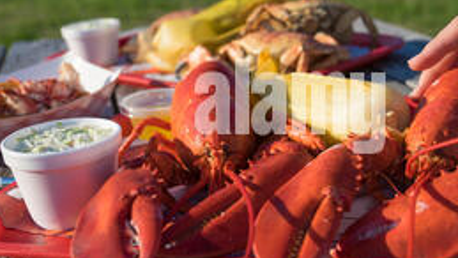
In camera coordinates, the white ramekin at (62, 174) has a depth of 447 millimeters.
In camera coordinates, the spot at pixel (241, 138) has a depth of 519 millimeters.
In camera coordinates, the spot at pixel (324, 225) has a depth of 400 millimeters.
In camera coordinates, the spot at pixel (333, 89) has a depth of 543 millimeters.
